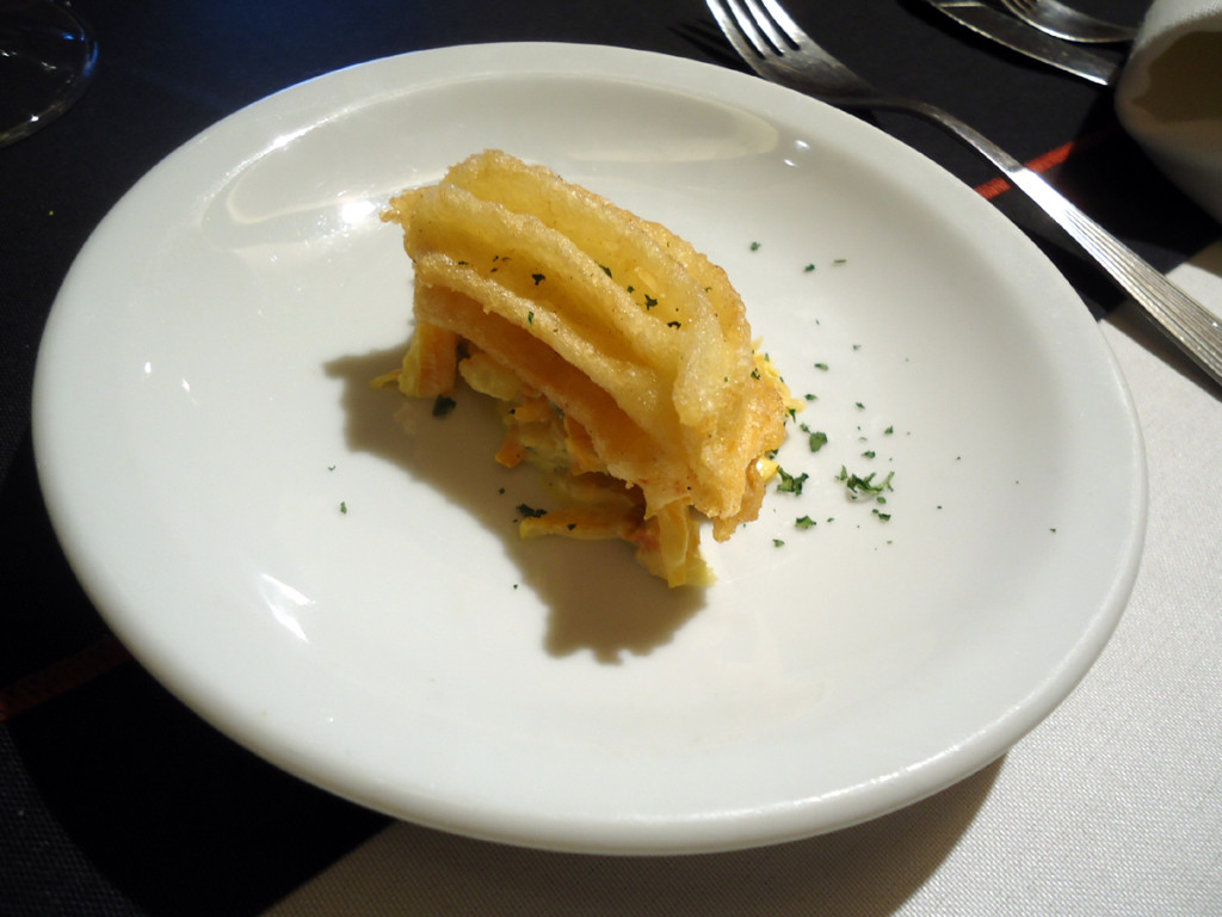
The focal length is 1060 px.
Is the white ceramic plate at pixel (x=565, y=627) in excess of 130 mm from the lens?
Yes
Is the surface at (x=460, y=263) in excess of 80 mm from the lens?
Yes
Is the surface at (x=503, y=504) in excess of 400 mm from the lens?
No
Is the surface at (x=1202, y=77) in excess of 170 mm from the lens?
Yes
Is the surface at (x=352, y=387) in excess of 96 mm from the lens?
Yes
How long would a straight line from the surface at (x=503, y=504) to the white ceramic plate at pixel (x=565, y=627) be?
~3.0 cm
